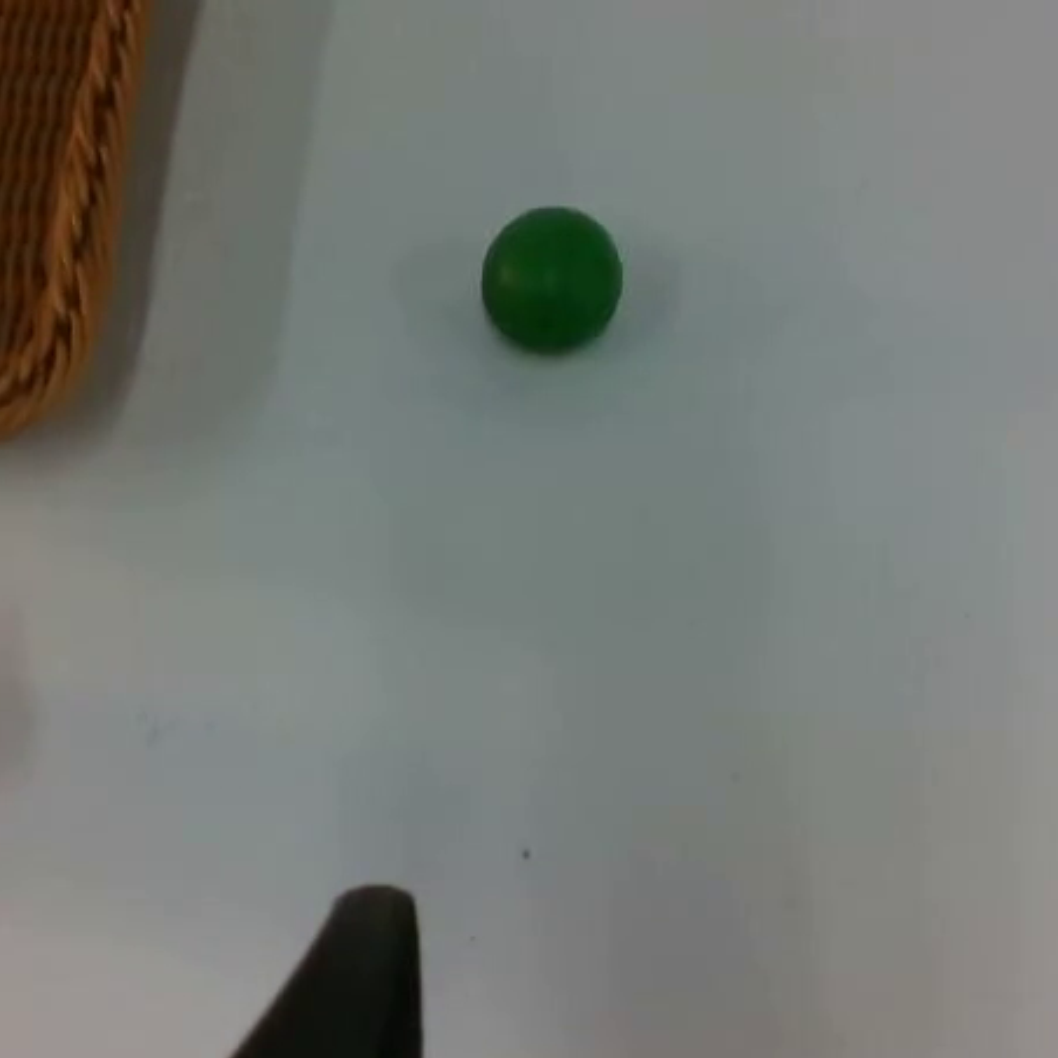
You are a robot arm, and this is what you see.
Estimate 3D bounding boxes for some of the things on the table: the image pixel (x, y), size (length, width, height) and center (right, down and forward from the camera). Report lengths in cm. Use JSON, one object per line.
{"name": "green ball", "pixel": [553, 277], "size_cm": [4.2, 3.2, 4.0], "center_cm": [0.7, -7.3, 45.5]}

